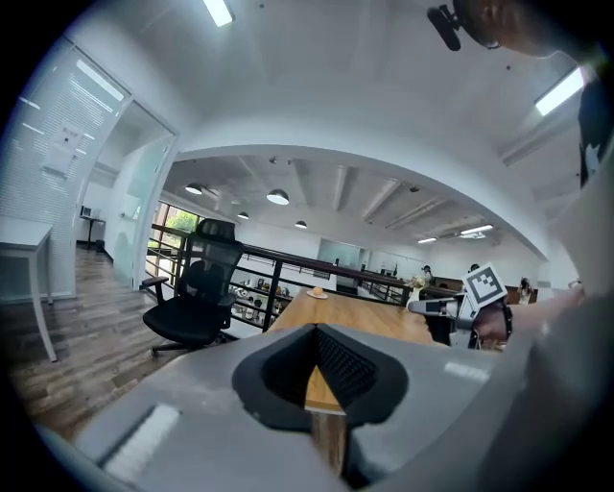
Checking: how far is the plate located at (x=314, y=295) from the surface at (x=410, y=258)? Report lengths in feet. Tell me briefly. Somewhere around 22.4 ft.
